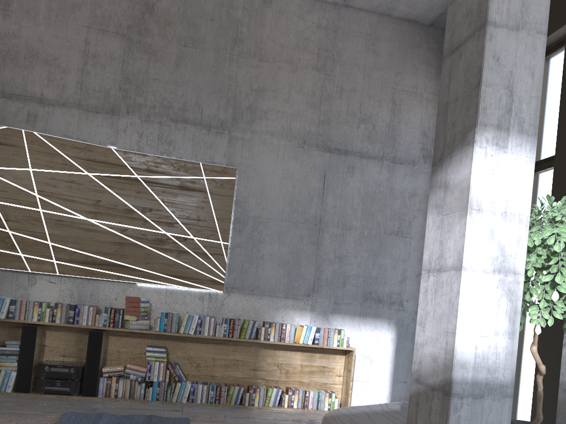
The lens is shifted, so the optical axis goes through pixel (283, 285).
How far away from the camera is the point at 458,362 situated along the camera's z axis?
277cm

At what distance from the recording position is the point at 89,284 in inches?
220

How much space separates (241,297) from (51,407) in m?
2.37

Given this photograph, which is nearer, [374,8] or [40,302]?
[40,302]

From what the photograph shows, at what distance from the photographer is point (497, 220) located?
111 inches

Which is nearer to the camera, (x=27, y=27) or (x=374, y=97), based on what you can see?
(x=27, y=27)

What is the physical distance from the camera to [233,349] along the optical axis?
591cm

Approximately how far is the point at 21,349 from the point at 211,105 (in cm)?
352

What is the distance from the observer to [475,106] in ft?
9.28

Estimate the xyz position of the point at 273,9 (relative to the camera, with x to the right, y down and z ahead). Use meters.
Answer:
(-0.11, -3.43, 6.02)

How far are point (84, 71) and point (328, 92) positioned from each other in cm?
292

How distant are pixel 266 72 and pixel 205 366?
3696 millimetres

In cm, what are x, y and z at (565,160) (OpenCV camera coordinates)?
(255, -112, 438)

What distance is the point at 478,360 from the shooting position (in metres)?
2.80

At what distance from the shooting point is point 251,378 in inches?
234

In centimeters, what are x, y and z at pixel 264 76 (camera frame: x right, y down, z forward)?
(-23, -258, 599)

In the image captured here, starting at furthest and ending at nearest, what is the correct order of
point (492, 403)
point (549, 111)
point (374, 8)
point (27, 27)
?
point (374, 8), point (27, 27), point (549, 111), point (492, 403)

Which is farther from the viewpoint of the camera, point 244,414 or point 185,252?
point 185,252

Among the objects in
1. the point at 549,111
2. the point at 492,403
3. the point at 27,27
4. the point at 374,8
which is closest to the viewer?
the point at 492,403

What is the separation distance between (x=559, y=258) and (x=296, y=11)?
4.79m

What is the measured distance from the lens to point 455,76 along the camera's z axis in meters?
3.10

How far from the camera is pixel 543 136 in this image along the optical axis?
5151 mm

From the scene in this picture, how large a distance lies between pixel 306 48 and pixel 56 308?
4337 millimetres
